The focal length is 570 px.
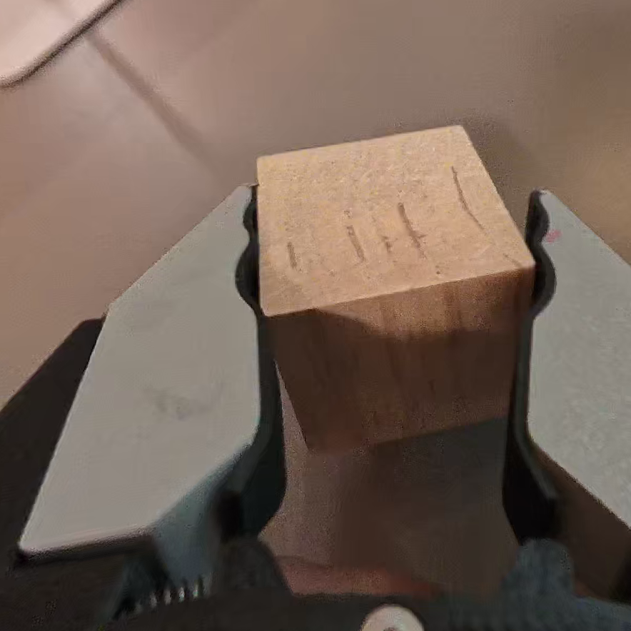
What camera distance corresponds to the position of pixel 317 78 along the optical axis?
0.22 meters

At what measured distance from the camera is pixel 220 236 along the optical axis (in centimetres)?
11.4

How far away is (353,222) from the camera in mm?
116

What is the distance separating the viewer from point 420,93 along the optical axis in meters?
0.20

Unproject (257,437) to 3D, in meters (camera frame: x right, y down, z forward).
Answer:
(-0.006, 0.014, 0.077)

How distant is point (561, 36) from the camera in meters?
0.18

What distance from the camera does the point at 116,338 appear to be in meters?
0.09

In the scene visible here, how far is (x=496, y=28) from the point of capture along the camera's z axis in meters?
0.19

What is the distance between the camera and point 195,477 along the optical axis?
7.3cm

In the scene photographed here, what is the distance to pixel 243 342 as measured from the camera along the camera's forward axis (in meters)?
0.09
